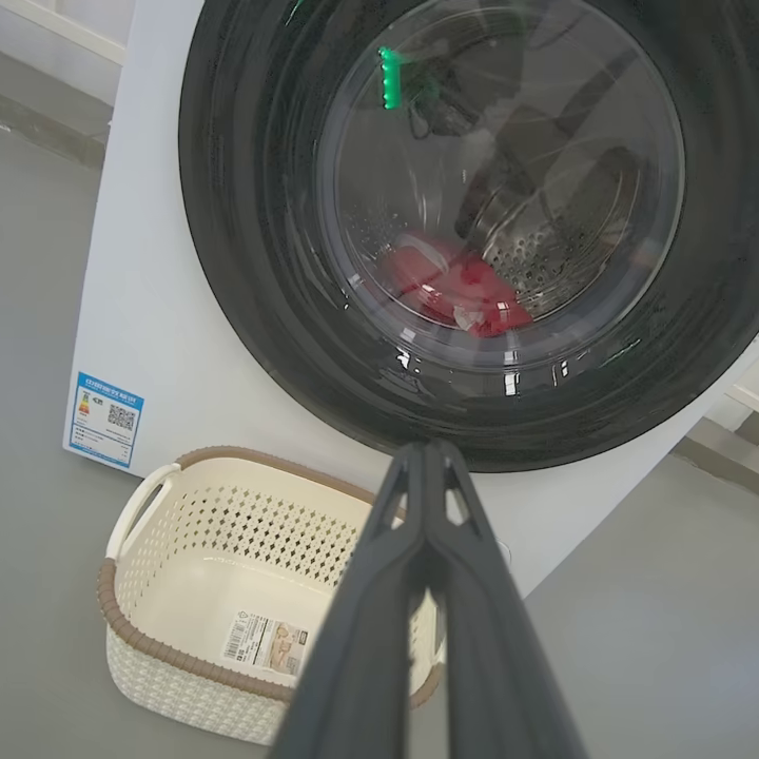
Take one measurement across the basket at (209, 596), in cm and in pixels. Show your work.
True size ≈ 22.3 cm
Opposite edges: (161, 713), (268, 456)
Apparent size = √((268 − 161)² + (713 − 456)²) = 278 px
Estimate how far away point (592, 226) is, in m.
0.444
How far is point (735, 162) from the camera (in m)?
0.358
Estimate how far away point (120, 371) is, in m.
0.486
